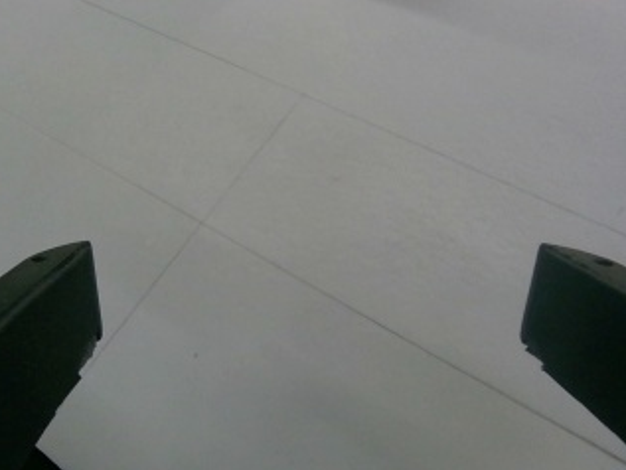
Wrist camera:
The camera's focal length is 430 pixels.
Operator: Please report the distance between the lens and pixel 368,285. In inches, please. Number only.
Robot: 7.3
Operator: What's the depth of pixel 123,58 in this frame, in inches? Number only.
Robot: 9.4
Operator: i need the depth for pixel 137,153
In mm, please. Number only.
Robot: 210
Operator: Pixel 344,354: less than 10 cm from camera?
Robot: Nope.
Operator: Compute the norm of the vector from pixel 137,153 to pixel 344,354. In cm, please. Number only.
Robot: 14.0
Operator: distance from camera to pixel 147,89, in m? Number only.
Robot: 0.229
